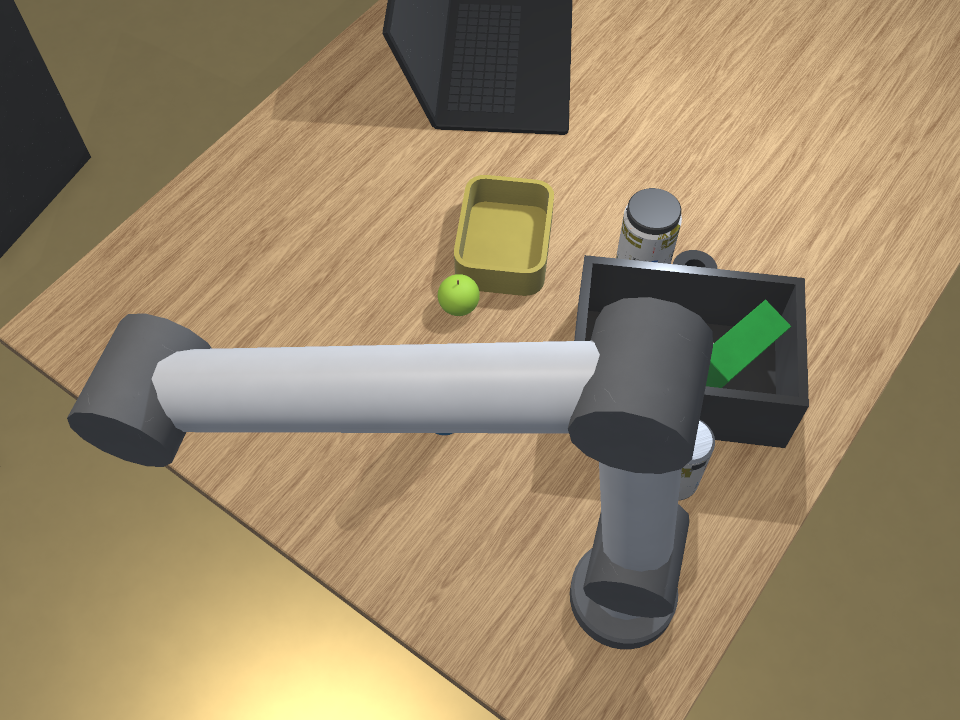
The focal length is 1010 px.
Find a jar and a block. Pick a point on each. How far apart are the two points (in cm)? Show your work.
Jar: pixel (650, 227), depth ≈ 138.8 cm
Block: pixel (744, 343), depth ≈ 133.3 cm
Difference in the image plane ≈ 19.7 cm
Depth difference = 138.8 - 133.3 = 5.5 cm
Total distance = √(difference in the image plane² + depth difference²) = √(19.7² + 5.5²) = 20.5 cm
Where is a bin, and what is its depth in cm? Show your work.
Pixel: (504, 234)
Edges: (458, 229), (549, 240)
Span in pixels = √((549 - 458)² + (240 - 229)²) = 92 px
Real span ≈ 14.4 cm
Depth = focal length × real span / span in pixels = 1010 × 14.4 / 92 = 158.1 cm
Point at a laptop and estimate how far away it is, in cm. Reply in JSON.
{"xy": [486, 62], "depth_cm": 174.8}
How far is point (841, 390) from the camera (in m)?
1.424
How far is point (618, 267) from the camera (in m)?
1.394
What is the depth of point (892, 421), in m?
2.179
